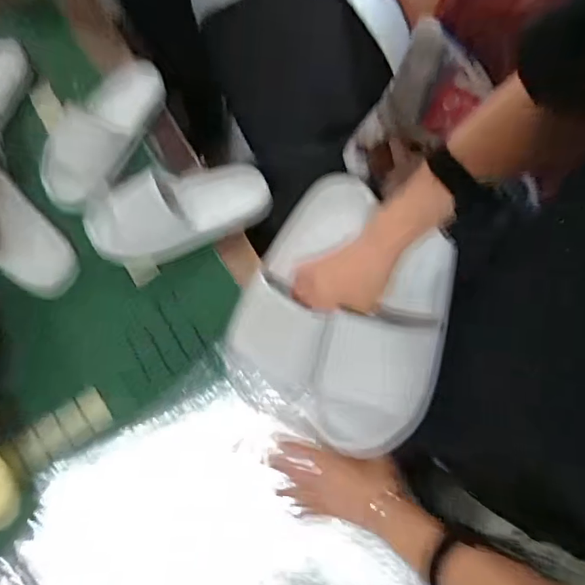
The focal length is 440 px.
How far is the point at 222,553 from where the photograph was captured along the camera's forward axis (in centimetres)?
53.3

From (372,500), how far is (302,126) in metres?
1.194

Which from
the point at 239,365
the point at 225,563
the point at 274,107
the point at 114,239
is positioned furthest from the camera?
the point at 274,107

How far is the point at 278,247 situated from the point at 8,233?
16.29 inches

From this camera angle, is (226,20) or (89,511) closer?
(89,511)

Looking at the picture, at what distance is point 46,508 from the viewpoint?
0.513 m

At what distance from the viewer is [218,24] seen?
121.0 centimetres

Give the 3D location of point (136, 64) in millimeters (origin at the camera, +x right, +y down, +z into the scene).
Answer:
(-263, -383, 740)

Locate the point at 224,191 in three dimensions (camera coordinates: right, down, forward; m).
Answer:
(-0.102, -0.152, 0.661)

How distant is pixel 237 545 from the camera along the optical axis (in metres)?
0.537

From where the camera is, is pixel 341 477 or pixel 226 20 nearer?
pixel 341 477

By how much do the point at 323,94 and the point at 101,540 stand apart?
126.4cm

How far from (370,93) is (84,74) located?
2.807 ft

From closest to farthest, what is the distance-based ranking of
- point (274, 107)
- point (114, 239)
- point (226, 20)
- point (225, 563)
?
point (225, 563) → point (114, 239) → point (226, 20) → point (274, 107)

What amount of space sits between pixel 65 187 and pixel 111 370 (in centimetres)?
29.0

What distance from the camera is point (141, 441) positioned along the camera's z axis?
0.554 m

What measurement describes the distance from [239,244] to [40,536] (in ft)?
1.417

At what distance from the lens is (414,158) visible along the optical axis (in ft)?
2.821

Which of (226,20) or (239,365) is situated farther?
(226,20)

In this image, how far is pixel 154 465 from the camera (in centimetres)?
54.9

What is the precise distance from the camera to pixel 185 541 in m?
0.535

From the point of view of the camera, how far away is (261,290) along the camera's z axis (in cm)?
47.8

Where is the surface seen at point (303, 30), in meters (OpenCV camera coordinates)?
(0.032, -0.727, 1.223)
